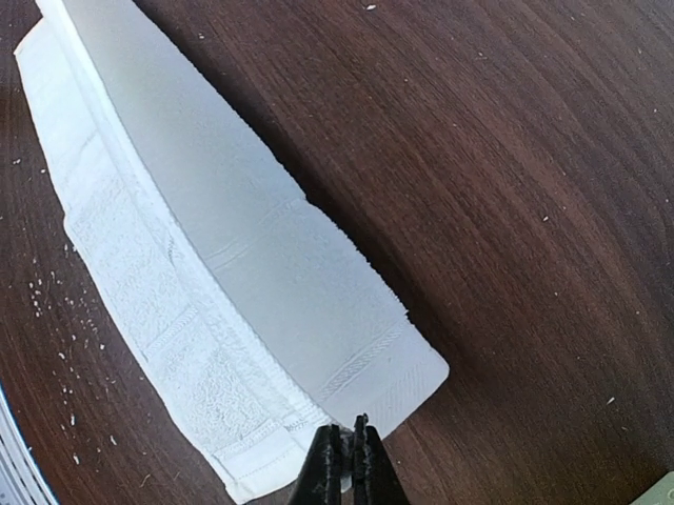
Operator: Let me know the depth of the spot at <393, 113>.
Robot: It's about 17.4 centimetres away.
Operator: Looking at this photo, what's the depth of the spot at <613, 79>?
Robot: That's 16.0 centimetres.
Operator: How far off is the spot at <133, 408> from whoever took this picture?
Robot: The camera is 17.5 centimetres from the spot at <133, 408>.
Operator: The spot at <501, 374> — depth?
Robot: That's 15.3 centimetres.
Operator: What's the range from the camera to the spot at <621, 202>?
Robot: Somewhere near 15.3 centimetres.
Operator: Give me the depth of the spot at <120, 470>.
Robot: Around 17.2 centimetres.
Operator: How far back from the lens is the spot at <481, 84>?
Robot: Depth: 17.0 centimetres.
